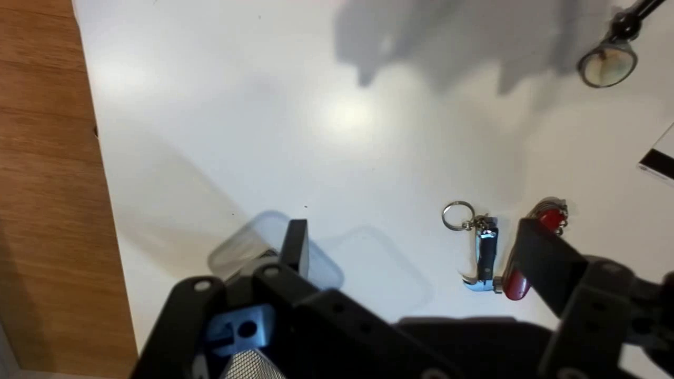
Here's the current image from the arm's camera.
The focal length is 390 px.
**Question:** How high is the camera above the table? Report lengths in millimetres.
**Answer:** The camera is at 286 mm.

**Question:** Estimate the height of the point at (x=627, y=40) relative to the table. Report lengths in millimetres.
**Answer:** Its height is 0 mm.

